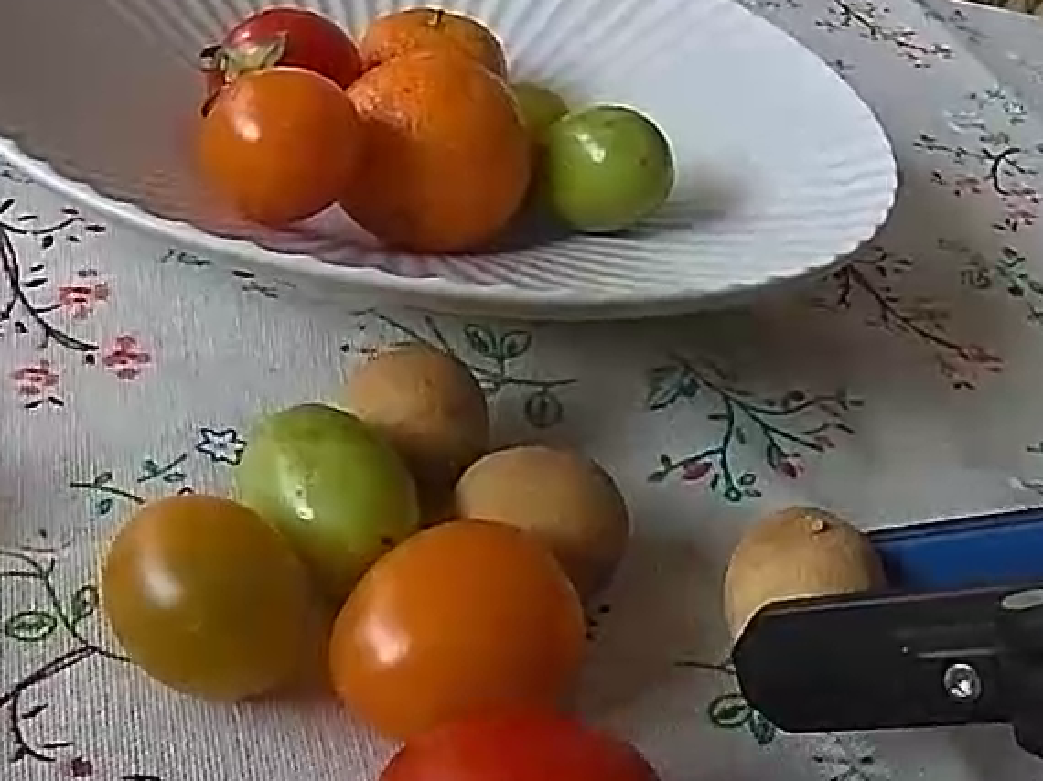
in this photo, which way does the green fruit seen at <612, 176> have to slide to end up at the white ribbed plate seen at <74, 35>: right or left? Left
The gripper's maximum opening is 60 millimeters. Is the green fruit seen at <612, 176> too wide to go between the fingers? No
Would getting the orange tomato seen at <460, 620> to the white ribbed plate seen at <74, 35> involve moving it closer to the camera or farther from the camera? Farther
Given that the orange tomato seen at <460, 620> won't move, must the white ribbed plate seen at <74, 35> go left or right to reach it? Right
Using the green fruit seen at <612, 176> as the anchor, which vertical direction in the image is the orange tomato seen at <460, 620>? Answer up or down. Down
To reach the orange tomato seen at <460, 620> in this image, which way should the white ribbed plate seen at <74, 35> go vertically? Down
